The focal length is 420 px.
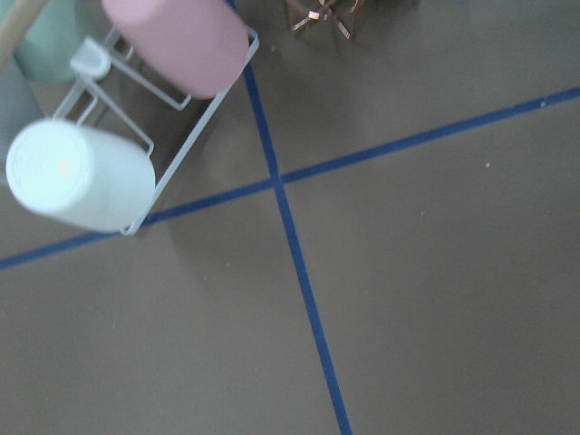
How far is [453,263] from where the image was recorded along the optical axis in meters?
0.40

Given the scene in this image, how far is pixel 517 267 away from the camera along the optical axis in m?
0.40

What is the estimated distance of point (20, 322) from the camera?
0.42 meters

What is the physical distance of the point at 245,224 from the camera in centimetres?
41.6

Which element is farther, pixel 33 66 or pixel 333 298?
pixel 333 298

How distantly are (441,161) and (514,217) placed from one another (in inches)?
3.35

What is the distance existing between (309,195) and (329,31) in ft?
0.54

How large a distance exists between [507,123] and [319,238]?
211 millimetres

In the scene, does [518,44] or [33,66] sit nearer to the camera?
[33,66]

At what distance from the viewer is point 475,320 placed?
15.54 inches

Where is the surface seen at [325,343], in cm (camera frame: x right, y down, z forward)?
(3.4, 11.8, 40.3)

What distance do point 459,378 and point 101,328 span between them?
34.8 centimetres

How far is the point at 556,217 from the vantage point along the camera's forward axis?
1.297ft

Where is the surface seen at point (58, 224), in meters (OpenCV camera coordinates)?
(-0.236, 0.004, 0.429)

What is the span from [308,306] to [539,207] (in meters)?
0.24

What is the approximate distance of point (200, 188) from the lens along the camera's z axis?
421 millimetres

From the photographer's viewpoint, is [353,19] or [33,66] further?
[353,19]

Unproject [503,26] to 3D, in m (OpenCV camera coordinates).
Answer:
(0.208, -0.189, 0.410)

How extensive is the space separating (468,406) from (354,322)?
129 mm

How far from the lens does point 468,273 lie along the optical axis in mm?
398

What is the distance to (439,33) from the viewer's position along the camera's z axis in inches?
16.29
